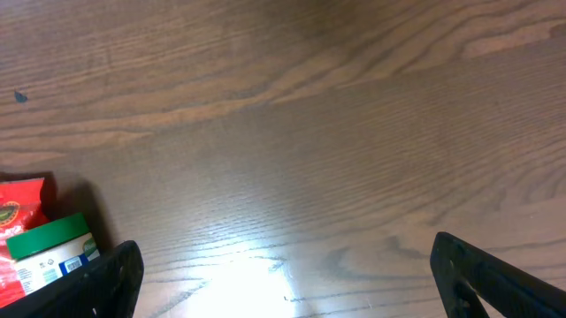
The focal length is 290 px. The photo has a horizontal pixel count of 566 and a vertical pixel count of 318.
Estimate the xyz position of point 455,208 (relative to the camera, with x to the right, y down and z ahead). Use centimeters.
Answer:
(20.2, 5.9, 32.9)

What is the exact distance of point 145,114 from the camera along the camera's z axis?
0.326 meters

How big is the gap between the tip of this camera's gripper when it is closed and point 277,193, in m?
0.235

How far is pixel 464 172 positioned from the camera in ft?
1.075

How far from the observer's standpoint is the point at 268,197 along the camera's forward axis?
0.330 m

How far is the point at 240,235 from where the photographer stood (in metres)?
0.332

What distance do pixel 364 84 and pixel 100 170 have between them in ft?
1.047

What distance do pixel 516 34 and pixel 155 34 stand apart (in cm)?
40.8

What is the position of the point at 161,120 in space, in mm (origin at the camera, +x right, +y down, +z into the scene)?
(-136, -43, 327)

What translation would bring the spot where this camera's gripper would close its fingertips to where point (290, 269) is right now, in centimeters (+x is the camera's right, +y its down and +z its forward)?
(1.2, 9.6, 23.8)

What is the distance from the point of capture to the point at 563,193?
0.328 metres

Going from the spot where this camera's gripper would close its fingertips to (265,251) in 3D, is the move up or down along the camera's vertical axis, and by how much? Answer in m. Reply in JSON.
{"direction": "down", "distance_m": 0.074}

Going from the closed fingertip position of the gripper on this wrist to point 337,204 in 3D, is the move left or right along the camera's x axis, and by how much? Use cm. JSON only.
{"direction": "right", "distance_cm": 6.6}

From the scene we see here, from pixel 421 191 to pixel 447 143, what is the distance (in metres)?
0.062

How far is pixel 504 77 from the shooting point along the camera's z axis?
12.73 inches

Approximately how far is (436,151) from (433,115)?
0.042 metres

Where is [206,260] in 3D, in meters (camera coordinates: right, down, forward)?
(-0.086, 0.119, 0.333)

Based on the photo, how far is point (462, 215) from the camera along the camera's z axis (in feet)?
1.080

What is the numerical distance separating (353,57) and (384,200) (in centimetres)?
16.6

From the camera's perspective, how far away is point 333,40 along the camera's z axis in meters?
0.322

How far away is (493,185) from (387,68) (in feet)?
0.600

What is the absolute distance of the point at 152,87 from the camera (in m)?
0.325
